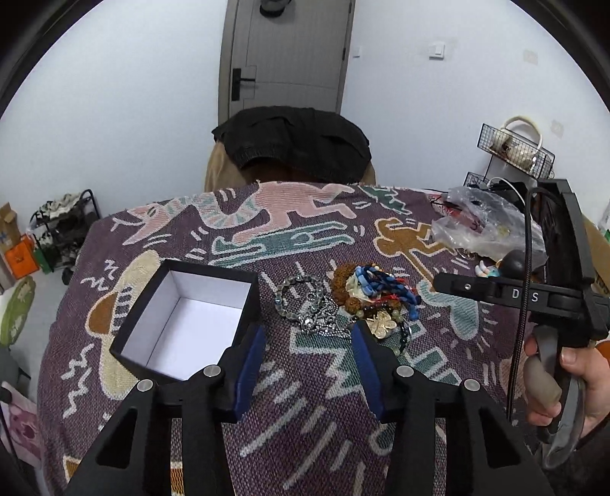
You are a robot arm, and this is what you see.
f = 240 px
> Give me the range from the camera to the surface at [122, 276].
25.5 cm
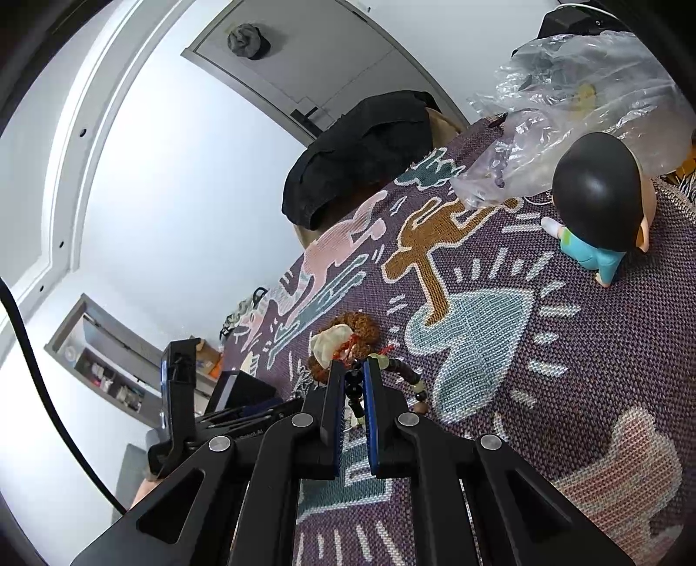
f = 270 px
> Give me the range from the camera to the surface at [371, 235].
40.6 cm
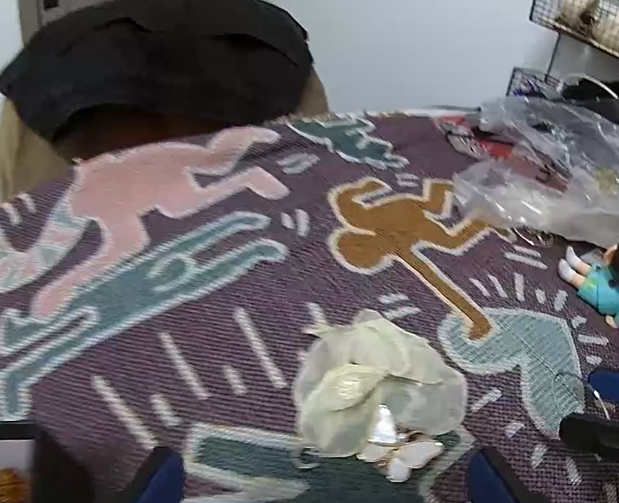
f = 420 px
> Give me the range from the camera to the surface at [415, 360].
21.0 cm
